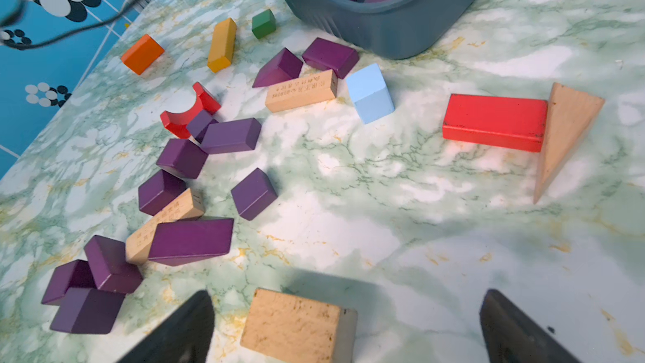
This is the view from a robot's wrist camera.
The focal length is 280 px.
Q1. If the image were rotated 90 degrees clockwise, would the light-blue block at (369, 92) be below or above the tan wedge?
A1. above

Q2. If you convert top-origin pixel y to y-up coordinates using y' = height - y, which has the smaller y', the tan block at (295, 330) or the tan wedge?
A2. the tan block

Q3. In image pixel coordinates, with x growing rightward, does the red bar have a larger x value than the light-blue block at (369, 92)?
A3. yes

Q4. Does a rightward nudge carry the tan wedge toward the centre or away from the centre of the image?
A4. away from the centre

Q5. If you flipped this picture across its vertical axis, on which side of the red bar would the tan block at (295, 330) be: left or right?
A5. right

